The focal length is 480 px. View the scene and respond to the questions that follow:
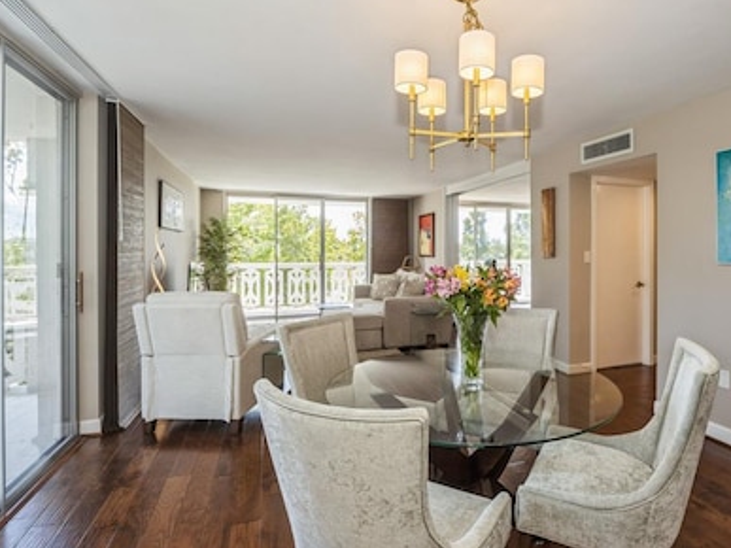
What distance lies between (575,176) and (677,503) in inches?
143

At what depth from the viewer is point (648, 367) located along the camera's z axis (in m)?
4.72

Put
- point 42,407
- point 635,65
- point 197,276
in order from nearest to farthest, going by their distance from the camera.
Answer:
point 635,65 < point 42,407 < point 197,276

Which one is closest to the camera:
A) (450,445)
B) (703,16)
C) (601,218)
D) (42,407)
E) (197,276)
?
(450,445)

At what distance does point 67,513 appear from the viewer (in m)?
2.51

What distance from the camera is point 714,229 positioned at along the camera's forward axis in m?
2.86

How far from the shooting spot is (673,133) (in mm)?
3147

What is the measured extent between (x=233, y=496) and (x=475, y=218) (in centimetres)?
647

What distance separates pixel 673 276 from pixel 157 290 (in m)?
4.68

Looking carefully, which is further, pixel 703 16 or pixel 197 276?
pixel 197 276

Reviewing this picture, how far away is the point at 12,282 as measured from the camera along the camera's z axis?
2.69m

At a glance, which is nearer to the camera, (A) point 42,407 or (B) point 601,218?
(A) point 42,407

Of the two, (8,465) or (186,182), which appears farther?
(186,182)

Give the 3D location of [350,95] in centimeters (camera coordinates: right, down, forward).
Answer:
(-8, -120, 322)

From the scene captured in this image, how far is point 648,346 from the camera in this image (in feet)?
15.9

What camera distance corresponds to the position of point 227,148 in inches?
200

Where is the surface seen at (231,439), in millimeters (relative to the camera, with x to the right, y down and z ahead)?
(-860, 1103, 3396)

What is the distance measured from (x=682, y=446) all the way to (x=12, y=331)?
300cm

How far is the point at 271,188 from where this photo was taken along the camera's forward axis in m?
8.09

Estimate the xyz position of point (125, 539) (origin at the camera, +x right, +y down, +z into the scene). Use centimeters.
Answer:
(-100, 113, 225)

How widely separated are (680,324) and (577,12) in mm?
2389

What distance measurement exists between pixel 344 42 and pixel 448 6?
2.05 ft

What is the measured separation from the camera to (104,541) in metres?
2.25
